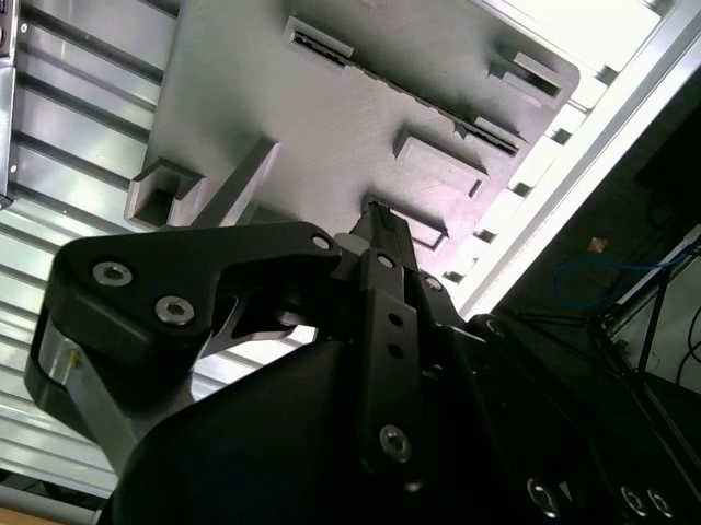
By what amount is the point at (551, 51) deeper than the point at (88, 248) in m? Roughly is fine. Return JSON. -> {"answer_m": 0.16}
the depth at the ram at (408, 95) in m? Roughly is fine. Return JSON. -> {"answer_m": 0.25}
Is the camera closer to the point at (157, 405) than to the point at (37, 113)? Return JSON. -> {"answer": true}
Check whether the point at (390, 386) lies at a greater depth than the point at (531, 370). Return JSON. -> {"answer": false}
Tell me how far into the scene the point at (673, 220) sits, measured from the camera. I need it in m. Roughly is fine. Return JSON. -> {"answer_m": 1.15}
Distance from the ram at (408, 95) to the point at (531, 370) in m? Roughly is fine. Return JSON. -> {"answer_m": 0.18}
